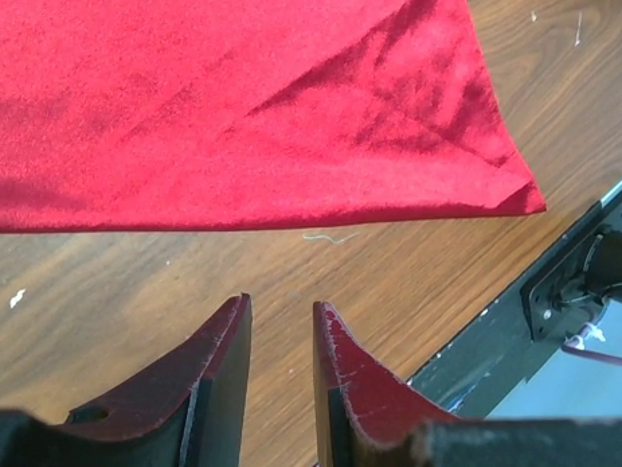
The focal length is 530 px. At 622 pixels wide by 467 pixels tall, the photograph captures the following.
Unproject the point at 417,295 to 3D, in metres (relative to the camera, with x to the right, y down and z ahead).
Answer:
(0.077, 0.045, 0.380)

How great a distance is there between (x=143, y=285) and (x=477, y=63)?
249mm

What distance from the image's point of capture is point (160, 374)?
0.090 metres

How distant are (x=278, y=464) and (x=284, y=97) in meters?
0.239

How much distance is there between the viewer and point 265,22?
0.247m

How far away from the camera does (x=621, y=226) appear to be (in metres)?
0.517

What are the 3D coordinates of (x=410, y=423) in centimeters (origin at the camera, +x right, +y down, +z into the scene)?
(1.3, 2.5, 7.0)

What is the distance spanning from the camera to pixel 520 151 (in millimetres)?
400

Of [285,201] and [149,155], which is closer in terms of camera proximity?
[149,155]

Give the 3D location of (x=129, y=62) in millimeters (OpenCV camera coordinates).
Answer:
(-76, -72, 218)

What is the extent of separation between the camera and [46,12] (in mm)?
195

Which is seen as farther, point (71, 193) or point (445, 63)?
point (445, 63)

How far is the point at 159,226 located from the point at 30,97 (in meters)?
0.077

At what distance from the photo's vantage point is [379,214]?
1.070 feet

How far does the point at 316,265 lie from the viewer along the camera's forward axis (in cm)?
31.6

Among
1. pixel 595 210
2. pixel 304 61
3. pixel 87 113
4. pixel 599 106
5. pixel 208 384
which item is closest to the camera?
pixel 208 384

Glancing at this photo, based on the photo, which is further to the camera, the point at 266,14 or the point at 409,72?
the point at 409,72

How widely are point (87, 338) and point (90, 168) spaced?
0.082m

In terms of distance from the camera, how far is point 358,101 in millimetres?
293

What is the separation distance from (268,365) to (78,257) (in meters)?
0.134

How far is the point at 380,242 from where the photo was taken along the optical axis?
341mm

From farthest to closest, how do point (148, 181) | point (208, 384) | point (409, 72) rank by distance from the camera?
1. point (409, 72)
2. point (148, 181)
3. point (208, 384)

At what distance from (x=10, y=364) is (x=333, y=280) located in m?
0.179
